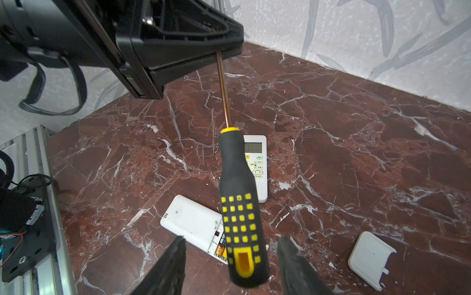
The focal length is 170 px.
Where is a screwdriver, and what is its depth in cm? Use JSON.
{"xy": [247, 258], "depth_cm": 8.6}
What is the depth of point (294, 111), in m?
0.397
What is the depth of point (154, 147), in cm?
39.2
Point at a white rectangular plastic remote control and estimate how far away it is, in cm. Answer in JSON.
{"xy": [255, 141], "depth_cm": 34.0}
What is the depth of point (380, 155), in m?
0.305
